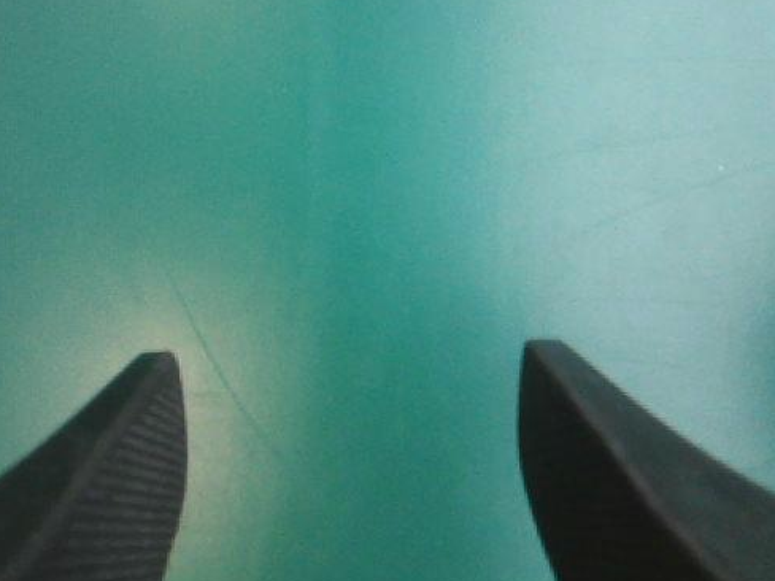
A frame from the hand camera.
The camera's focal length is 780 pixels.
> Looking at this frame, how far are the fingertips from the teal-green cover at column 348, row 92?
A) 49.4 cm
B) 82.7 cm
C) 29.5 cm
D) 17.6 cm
D
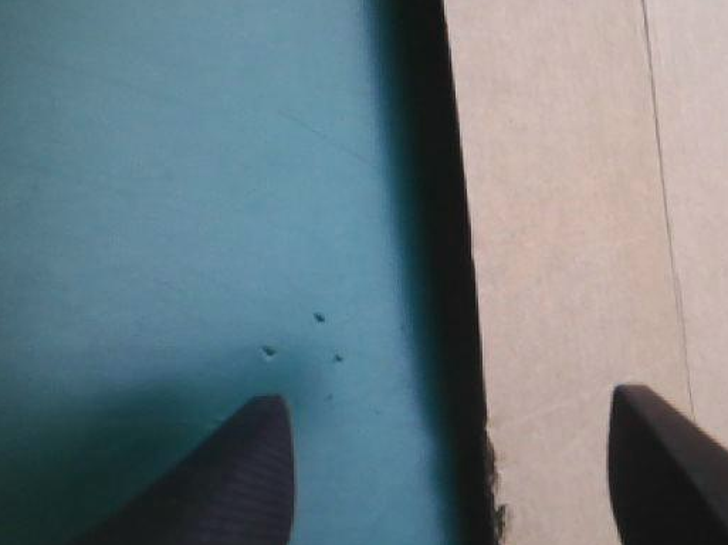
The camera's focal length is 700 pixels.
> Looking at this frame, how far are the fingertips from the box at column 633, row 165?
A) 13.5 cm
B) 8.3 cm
A
